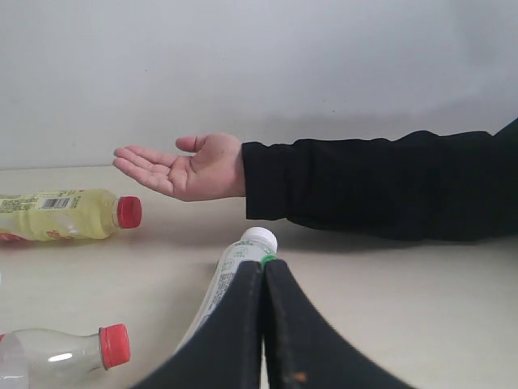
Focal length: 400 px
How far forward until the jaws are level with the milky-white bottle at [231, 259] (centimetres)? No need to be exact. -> About 21cm along the axis.
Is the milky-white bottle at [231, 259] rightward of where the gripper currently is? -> no
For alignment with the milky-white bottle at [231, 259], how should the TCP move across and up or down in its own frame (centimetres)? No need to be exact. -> Move the gripper 2cm left and 12cm down.
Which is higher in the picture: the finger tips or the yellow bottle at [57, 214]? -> In the picture, the yellow bottle at [57, 214] appears higher than the finger tips.
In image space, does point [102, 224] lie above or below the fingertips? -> In the shot, point [102, 224] is above the fingertips.
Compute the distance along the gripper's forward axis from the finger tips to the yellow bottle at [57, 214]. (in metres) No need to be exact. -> Looks like 0.34m.
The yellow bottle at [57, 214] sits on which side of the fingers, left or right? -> For the yellow bottle at [57, 214], it's left.
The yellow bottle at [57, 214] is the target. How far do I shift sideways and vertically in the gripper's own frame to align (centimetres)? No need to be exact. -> You'd move 24cm left and 13cm down.
